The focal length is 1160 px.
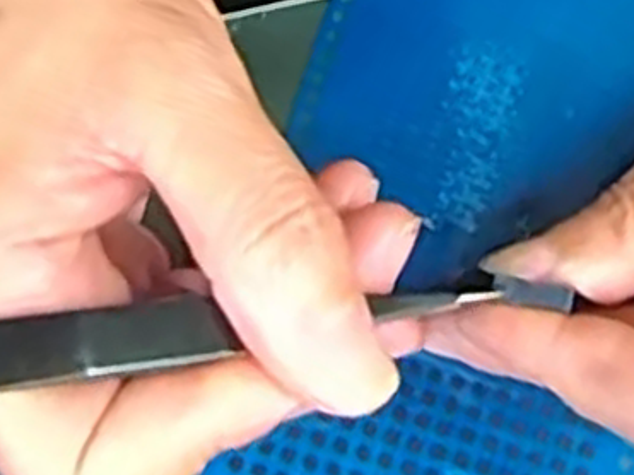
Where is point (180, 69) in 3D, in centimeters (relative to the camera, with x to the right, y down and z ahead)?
(-2.1, -2.7, 17.9)

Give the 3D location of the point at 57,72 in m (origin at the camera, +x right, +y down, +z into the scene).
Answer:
(-0.041, -0.026, 0.179)

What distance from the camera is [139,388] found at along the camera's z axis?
0.568 ft

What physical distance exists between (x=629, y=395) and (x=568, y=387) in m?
0.013

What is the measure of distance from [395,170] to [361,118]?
0.013m

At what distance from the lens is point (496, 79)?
25.2cm

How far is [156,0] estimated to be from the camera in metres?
0.184

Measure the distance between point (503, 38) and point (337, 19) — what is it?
37mm

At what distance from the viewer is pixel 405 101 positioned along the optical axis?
0.251m

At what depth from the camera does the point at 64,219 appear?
17.8 cm

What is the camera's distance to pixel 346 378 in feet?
0.567

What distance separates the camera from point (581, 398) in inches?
7.74

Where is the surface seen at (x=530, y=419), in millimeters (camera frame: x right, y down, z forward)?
(43, 36, 237)

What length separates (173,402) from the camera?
0.173 m

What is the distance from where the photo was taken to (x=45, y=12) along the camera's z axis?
0.594ft
